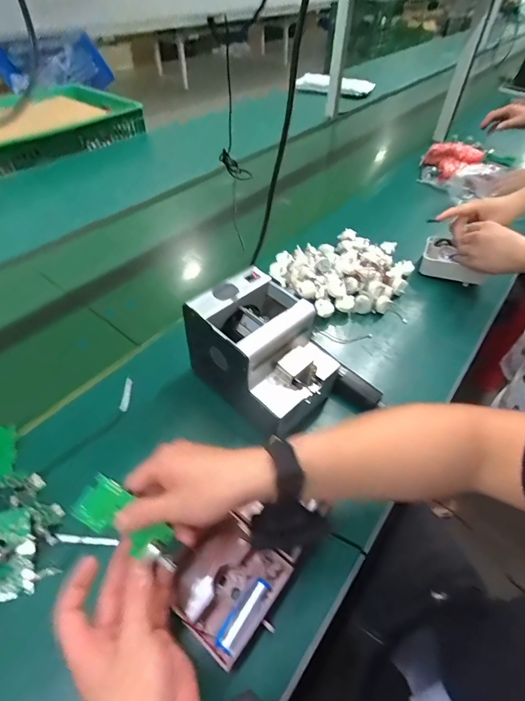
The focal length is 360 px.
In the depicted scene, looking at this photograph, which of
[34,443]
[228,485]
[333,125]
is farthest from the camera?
[333,125]

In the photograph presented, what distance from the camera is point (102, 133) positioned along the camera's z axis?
1.220m

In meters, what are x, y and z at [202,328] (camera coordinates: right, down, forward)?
(-0.076, -0.028, 0.456)

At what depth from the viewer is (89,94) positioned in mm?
1367

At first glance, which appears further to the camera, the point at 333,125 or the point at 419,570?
the point at 333,125

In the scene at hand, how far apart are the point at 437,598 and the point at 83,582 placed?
1.484 ft

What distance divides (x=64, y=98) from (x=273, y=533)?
1754 millimetres

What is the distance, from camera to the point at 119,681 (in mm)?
241

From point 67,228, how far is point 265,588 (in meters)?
1.276

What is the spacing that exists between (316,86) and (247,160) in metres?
0.981

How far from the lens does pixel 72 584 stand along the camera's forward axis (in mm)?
304

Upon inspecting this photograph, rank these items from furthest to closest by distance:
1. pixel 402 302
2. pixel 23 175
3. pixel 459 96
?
pixel 459 96 → pixel 23 175 → pixel 402 302

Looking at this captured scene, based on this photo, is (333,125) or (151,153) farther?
(333,125)

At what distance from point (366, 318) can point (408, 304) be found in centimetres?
11.9

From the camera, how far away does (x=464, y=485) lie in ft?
1.101

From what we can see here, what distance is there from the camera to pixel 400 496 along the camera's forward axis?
0.340 m

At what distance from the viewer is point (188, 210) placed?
1171 millimetres

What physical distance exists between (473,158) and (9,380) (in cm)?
130.5

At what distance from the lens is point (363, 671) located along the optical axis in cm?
49.1

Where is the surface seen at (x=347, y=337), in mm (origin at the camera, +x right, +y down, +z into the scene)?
(151, -24, 635)

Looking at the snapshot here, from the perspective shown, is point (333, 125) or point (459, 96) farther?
point (459, 96)

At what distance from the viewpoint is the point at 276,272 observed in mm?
705

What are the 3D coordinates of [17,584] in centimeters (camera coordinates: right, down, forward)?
(-25.7, 24.5, 37.5)
